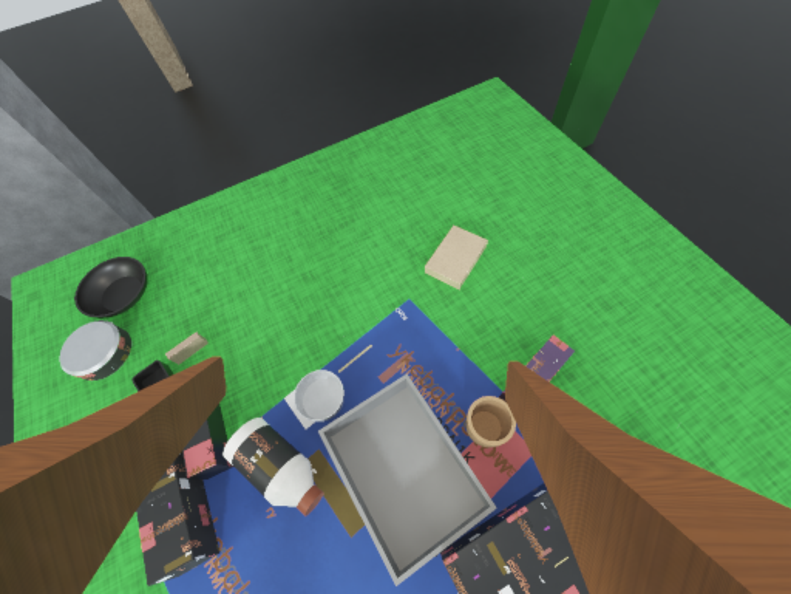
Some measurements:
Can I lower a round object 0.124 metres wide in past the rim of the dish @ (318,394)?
No.
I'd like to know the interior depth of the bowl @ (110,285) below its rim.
0.025 metres.
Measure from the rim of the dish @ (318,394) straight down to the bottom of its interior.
0.023 metres.
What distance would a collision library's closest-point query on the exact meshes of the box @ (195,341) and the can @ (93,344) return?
0.074 metres.
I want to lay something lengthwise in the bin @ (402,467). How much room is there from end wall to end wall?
0.166 metres.
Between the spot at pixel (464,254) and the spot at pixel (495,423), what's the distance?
0.254 metres.
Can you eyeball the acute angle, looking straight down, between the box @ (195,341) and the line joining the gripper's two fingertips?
42 deg.
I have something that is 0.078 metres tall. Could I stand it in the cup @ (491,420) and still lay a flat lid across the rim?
No.
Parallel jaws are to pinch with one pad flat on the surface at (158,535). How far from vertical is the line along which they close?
0 deg.
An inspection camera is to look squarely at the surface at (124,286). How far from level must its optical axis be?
90 deg.
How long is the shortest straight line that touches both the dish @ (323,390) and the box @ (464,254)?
0.214 metres.
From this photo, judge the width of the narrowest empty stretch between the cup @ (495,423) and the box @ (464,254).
0.179 metres.
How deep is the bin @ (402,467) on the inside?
0.041 metres.
